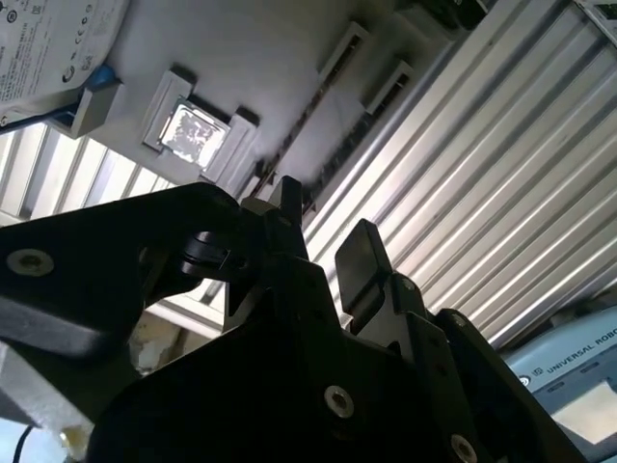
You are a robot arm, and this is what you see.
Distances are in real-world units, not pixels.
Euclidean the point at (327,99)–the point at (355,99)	1.8 cm
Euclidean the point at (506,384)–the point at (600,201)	28.8 cm
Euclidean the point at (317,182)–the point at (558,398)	33.1 cm
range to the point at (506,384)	9.1 cm
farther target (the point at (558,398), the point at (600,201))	The point at (558,398)
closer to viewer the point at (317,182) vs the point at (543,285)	The point at (317,182)
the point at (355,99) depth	24.9 cm
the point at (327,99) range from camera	24.9 cm
